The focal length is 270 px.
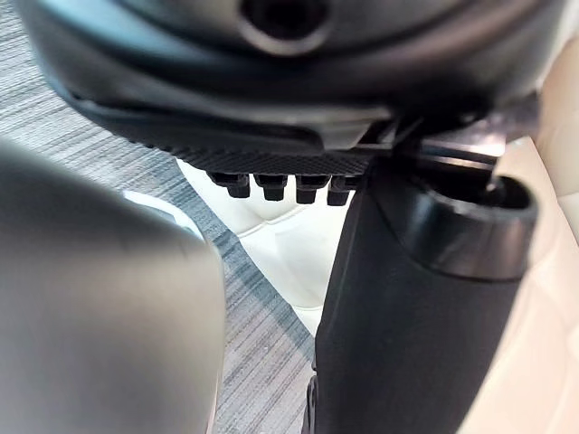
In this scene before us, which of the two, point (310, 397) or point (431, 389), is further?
point (310, 397)

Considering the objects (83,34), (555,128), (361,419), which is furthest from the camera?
(555,128)

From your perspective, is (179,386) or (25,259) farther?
(179,386)

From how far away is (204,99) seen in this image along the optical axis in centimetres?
4.6

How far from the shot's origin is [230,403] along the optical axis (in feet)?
1.812

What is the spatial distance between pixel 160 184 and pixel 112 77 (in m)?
0.564

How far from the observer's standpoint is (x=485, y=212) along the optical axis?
44mm

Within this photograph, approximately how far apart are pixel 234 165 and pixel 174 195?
1.752 ft

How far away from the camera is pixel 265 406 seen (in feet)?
1.910

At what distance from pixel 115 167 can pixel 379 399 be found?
609 millimetres

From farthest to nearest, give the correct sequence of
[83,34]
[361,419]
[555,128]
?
[555,128]
[361,419]
[83,34]

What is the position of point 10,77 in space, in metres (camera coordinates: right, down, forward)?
(-0.508, -0.270, 0.452)

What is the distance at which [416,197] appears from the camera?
4.8 cm

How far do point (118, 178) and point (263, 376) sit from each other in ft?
1.643

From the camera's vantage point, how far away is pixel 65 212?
0.050 metres

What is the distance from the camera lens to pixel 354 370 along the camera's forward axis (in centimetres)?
6.2

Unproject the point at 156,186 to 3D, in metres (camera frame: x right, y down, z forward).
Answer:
(-0.290, -0.090, 0.540)

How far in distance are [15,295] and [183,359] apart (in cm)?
4.2

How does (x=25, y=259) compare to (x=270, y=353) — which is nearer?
(x=25, y=259)

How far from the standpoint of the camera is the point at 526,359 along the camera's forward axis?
0.343 metres

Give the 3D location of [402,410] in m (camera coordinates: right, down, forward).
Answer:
(0.022, 0.038, 0.057)

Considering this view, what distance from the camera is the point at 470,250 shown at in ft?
0.150
